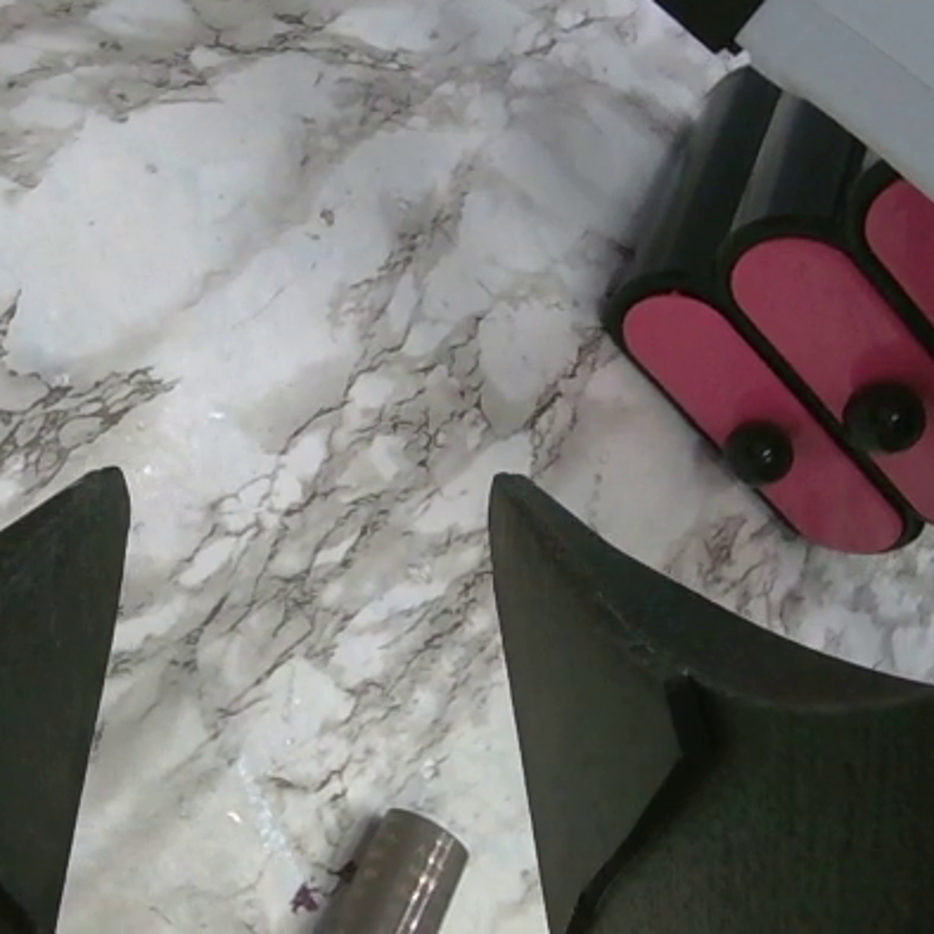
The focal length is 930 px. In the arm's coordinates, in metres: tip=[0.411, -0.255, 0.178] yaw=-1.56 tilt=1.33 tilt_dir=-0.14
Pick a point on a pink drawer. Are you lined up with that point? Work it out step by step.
Pink drawer: pixel (681, 340)
Spot straight below the gripper: (42, 622)
Offset right in the image: about 0.262 m
Offset up in the image: about 0.142 m
Image right, in the arm's axes = (cos(yaw), sin(yaw)) = (cos(-1.56), sin(-1.56)) = (0.011, -1.000)
Image up, in the arm's axes = (-sin(yaw), cos(yaw)) = (1.000, 0.011)
Move = offset right * image right + offset up * image up = 0.262 * (0.011, -1.000) + 0.142 * (1.000, 0.011) = (0.145, -0.260) m
Target = tip + move = (0.411, -0.255) + (0.145, -0.260) = (0.556, -0.515) m
Distance to move = sqrt(0.145^2 + (-0.260)^2) = 0.298 m
Lined up (within 0.02 m)? 0.298 >= 0.02, so no
